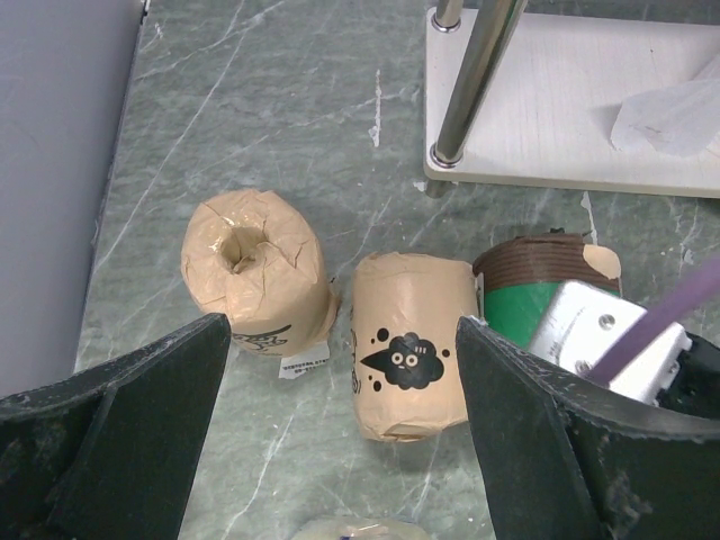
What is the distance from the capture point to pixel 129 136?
474 millimetres

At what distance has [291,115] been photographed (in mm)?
487

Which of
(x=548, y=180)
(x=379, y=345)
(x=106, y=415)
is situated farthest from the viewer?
(x=548, y=180)

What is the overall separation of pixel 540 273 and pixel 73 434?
1.044ft

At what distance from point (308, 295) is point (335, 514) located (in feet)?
0.636

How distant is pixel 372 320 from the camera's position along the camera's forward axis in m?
0.339

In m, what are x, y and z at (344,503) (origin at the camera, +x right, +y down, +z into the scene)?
(-0.012, 0.195, 0.370)

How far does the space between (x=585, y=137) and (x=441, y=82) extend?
146 mm

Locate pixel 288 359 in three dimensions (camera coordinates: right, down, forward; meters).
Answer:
(-0.064, 0.079, 0.405)

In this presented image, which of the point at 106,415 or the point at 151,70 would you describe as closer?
the point at 106,415

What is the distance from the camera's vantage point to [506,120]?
41.6cm

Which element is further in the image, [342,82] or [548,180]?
[342,82]

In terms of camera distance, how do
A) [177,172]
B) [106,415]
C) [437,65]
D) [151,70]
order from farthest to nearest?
[151,70]
[177,172]
[437,65]
[106,415]

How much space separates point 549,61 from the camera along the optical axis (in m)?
0.440

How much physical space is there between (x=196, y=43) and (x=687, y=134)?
523mm

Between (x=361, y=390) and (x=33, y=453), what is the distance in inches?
10.94

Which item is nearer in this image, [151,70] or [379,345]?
[379,345]

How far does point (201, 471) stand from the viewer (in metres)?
0.373

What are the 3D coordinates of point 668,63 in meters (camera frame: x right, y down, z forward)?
(0.316, -0.213, 0.444)

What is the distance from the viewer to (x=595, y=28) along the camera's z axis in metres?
0.455

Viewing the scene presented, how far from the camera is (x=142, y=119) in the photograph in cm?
48.1

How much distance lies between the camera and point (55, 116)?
401 mm
